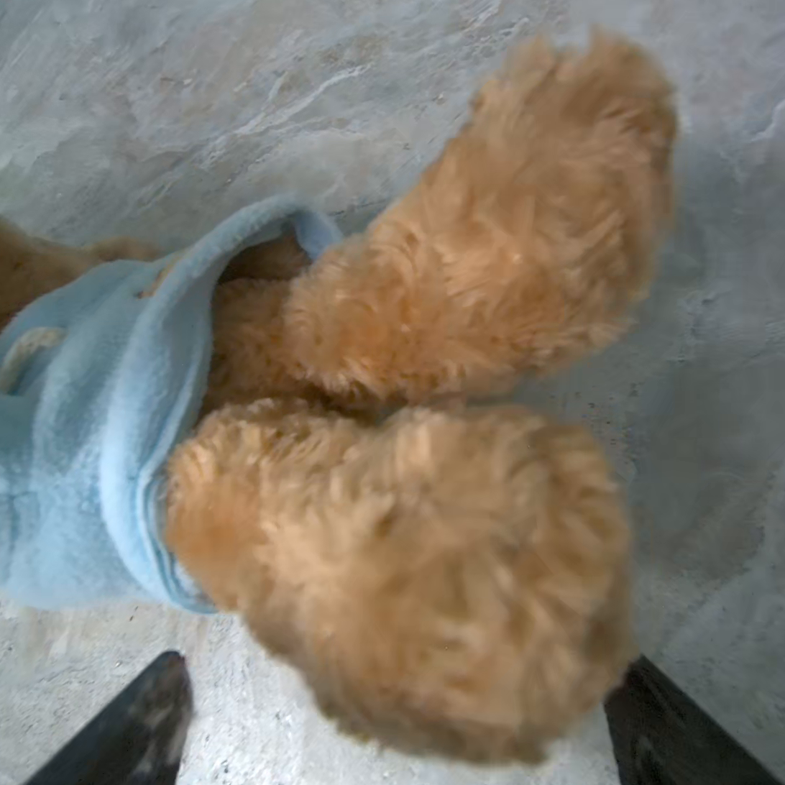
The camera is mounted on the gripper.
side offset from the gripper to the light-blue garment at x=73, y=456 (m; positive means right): -0.08
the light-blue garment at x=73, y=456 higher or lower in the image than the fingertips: higher
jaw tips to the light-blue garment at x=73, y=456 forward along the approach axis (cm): 4
